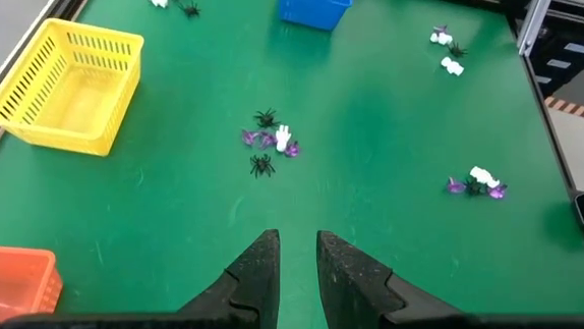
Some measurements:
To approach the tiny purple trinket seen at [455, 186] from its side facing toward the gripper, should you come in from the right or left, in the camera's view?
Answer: Left
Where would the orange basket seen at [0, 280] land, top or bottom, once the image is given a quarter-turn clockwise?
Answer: Top
